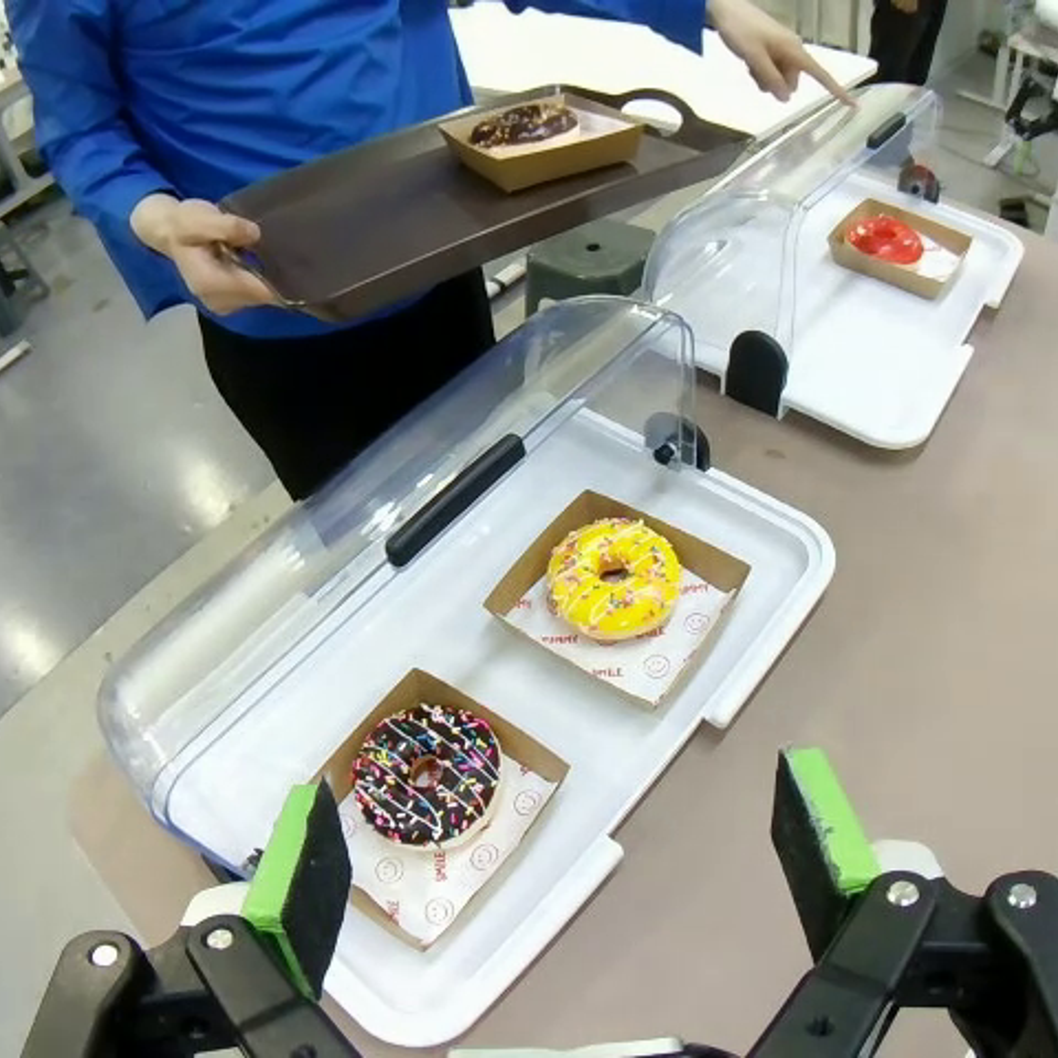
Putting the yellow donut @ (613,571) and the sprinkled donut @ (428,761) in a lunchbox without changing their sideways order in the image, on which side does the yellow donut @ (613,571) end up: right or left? Right
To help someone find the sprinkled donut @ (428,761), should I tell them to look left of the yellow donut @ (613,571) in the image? Yes
